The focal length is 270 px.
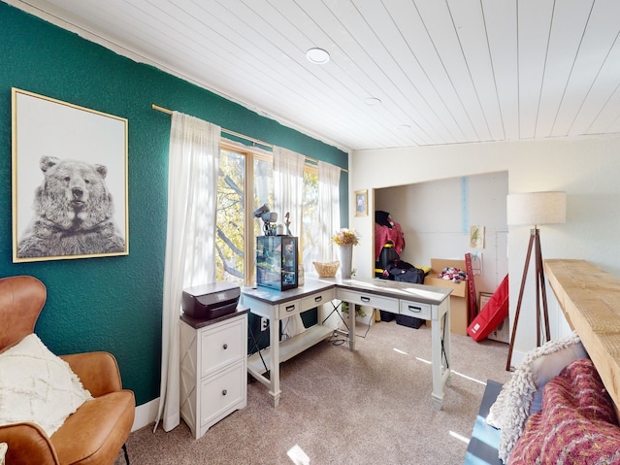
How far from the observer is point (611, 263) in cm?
230

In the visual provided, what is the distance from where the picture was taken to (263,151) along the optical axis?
2653mm

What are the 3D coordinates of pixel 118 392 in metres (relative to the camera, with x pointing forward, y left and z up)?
(1.41, 1.01, -0.84)

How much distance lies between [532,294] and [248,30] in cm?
326

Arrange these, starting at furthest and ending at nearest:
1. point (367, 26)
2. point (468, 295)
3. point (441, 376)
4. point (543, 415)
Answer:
point (468, 295)
point (441, 376)
point (367, 26)
point (543, 415)

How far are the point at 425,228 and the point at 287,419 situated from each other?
3.23 meters

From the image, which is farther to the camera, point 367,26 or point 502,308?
point 502,308

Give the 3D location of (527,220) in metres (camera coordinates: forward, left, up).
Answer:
(2.30, -1.86, 0.10)

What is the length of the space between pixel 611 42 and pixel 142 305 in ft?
9.77

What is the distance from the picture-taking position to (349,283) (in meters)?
2.62

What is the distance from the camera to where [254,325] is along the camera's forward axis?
2.65 metres

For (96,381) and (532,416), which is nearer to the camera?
(532,416)

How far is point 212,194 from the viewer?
2.13 metres

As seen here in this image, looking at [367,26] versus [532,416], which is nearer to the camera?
[532,416]

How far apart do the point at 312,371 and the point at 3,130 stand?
269cm

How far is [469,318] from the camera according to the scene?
349cm

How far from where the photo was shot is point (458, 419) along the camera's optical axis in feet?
6.21

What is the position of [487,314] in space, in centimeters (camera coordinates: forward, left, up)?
(317, -210, -96)

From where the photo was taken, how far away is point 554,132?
2.40 metres

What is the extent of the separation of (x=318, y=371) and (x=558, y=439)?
7.26 feet

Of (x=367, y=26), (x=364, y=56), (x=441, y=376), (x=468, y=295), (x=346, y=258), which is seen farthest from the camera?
(x=468, y=295)

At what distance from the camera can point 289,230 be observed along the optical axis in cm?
273

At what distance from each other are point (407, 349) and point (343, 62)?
2833 millimetres
